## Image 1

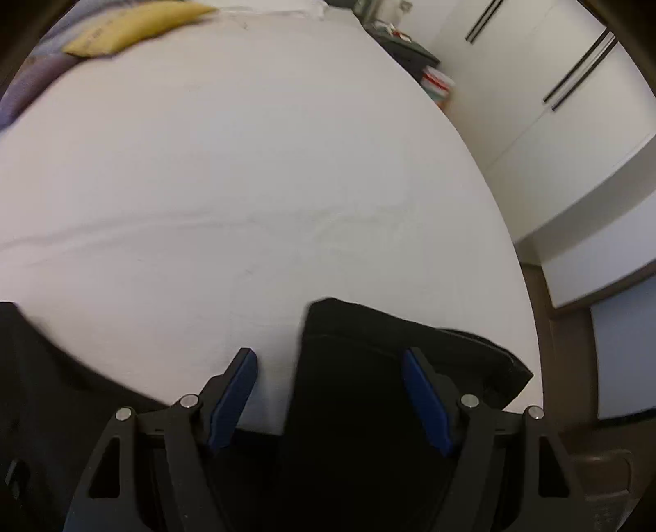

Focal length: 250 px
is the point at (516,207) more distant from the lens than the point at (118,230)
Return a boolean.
True
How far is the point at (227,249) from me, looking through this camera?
158 mm
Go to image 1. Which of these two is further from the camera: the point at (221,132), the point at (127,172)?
The point at (221,132)
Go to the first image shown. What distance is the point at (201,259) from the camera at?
150 mm
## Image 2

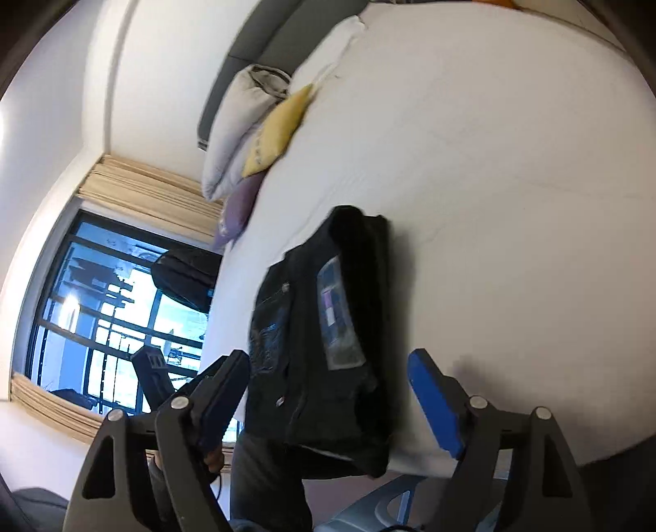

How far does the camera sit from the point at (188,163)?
2236 mm
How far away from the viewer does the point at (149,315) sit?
2274 mm
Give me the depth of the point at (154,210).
2065 mm
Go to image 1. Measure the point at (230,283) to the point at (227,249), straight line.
26 mm
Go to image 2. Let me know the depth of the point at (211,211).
2454 mm
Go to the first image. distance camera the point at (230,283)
149 mm
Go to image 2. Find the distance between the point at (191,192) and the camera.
2366 mm
